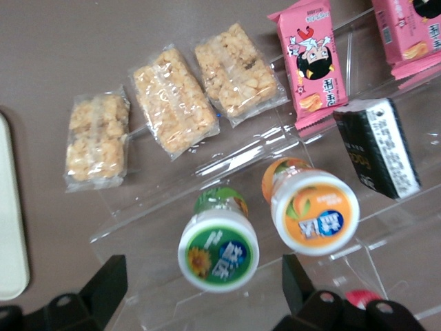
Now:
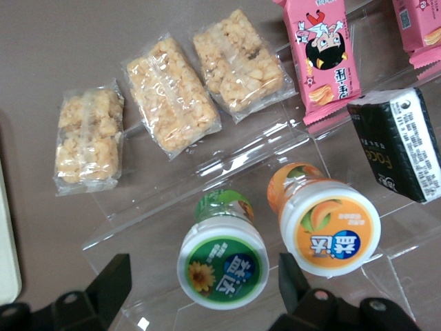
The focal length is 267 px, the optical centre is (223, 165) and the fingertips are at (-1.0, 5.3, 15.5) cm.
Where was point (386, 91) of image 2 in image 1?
[366, 100]
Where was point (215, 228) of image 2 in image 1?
[211, 218]
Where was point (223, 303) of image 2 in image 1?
[218, 285]
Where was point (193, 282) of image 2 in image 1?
[192, 266]
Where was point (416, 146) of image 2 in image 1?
[390, 149]
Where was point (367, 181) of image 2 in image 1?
[353, 181]
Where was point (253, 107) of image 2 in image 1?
[249, 113]
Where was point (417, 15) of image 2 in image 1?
[397, 32]
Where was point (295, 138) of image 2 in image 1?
[288, 141]
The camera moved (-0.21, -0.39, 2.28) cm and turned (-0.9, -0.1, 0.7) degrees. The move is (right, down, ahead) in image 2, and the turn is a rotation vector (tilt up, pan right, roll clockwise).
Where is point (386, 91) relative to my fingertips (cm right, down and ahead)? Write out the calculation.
Same point in image 1: (366, 100)
Lens distortion: small
Without the rotation = (366, 100) rotated by (0.9, 0.1, -0.7) degrees = (366, 94)
Parallax in x = 366 - 386 = -20 px
Pixels from centre = 366 - 223 = 143 px
Depth = (focal length * move right - pixels from centre * move ahead) / parallax = (267 * (-0.21) - 143 * 2.28) / (-20) = (-56.07 - 326.04) / (-20) = -382.11 / (-20) = 19.1 cm
Right of the camera ~ 11.9 cm
Down from the camera ~ -5.4 cm
Offset = (right, down, depth) - fingertips = (11.9, -5.4, 19.1) - (-1.0, 5.3, 15.5) = (12.9, -10.7, 3.6) cm
If I closed now, would that point be between the fingertips? no
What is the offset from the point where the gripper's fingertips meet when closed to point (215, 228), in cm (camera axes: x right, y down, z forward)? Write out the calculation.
Same point in image 1: (211, 218)
Lens distortion: small
Without the rotation = (211, 218) rotated by (0.9, 0.1, -0.7) degrees = (212, 214)
Parallax in y = 214 - 228 = -14 px
Pixels from centre = 214 - 165 = 49 px
Depth = (focal length * move down - pixels from centre * move ahead) / parallax = (267 * (-0.39) - 49 * 2.28) / (-14) = (-104.13 - 111.72) / (-14) = -215.85 / (-14) = 15.4 cm
Right of the camera = (x - centre x) * depth / focal length = (215 - 223) * 15.4 / 267 = -0.5 cm
Down from the camera = (y - centre y) * depth / focal length = (228 - 165) * 15.4 / 267 = 3.6 cm
Offset = (right, down, depth) - fingertips = (-0.5, 3.6, 15.4) - (-1.0, 5.3, 15.5) = (0.5, -1.7, -0.1) cm
If I closed now, would that point be between the fingertips? maybe
